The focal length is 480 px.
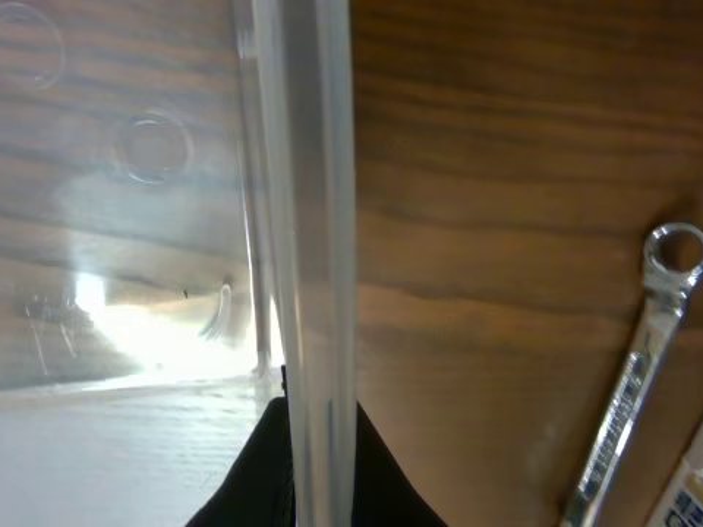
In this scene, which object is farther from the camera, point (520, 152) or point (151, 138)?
point (520, 152)

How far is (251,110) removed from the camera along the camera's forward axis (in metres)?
0.131

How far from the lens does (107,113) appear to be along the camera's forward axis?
124 millimetres

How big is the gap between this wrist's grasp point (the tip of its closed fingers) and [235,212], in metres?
0.074

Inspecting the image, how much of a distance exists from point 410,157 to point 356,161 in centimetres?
1.7

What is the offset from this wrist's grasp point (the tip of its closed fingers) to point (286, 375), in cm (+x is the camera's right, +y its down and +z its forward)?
(-1.5, 0.6, 7.5)

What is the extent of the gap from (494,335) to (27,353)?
16.1cm

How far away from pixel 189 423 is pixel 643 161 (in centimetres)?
17.8

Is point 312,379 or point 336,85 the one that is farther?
point 312,379

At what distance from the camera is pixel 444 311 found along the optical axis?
16.9 cm

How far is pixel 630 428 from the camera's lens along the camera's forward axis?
0.634 ft

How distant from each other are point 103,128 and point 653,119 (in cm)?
16.5

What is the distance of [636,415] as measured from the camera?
0.193 metres

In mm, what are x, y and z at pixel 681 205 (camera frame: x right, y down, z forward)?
(110, -19, 168)

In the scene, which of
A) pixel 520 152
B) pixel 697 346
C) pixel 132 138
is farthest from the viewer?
pixel 697 346

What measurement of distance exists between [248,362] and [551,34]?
0.138 metres

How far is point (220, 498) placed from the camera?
57 mm

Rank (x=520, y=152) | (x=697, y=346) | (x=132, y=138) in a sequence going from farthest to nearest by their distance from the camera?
(x=697, y=346) > (x=520, y=152) > (x=132, y=138)

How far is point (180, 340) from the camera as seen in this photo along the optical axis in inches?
6.09

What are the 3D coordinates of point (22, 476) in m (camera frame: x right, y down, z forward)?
(-0.122, 0.079, 0.165)

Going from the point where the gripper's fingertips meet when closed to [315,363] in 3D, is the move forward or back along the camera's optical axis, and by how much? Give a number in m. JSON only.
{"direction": "forward", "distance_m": 0.076}

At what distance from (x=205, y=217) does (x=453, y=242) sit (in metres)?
0.080

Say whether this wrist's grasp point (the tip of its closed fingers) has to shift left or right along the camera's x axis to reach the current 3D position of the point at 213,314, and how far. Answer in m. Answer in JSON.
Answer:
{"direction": "left", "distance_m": 0.037}

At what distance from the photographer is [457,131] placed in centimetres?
14.4

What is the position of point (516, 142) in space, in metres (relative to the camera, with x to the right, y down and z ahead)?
(0.050, -0.037, 0.149)

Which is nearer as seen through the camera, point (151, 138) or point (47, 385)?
point (151, 138)

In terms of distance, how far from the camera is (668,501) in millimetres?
221
